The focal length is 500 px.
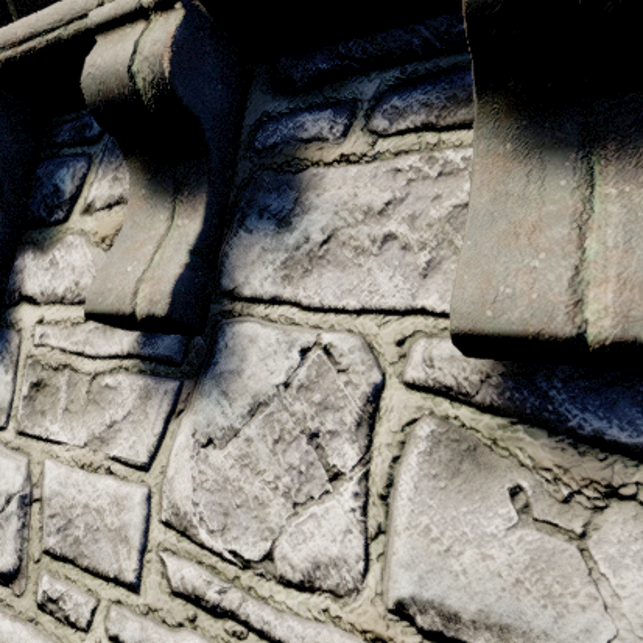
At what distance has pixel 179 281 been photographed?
1253 mm

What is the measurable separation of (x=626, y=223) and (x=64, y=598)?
1638mm

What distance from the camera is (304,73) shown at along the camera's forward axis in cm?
140

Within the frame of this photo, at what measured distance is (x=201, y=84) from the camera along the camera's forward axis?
129 centimetres

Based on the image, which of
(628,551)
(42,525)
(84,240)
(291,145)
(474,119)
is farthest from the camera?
(84,240)

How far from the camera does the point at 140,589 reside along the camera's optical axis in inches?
49.7

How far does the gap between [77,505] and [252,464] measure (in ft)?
2.07

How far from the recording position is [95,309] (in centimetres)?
133

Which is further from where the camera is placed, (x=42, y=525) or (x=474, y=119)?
(x=42, y=525)

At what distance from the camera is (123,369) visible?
146 cm

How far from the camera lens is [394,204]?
1196mm

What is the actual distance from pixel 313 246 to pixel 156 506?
804mm

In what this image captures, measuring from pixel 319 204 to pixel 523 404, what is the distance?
67 cm

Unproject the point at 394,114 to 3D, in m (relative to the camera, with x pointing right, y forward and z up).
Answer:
(0.17, 1.25, 0.51)

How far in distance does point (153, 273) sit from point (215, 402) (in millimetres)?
379

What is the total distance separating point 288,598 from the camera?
1.09 metres

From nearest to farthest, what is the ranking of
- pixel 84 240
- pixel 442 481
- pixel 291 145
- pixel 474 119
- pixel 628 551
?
pixel 628 551 → pixel 442 481 → pixel 474 119 → pixel 291 145 → pixel 84 240

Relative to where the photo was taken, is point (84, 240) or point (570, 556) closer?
point (570, 556)

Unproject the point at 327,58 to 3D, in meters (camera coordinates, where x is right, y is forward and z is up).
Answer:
(0.01, 1.38, 0.73)

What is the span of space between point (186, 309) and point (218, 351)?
14 cm

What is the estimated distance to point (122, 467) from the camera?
4.52ft

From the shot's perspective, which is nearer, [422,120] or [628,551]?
[628,551]

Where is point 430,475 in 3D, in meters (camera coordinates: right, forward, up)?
(0.22, 1.03, -0.31)
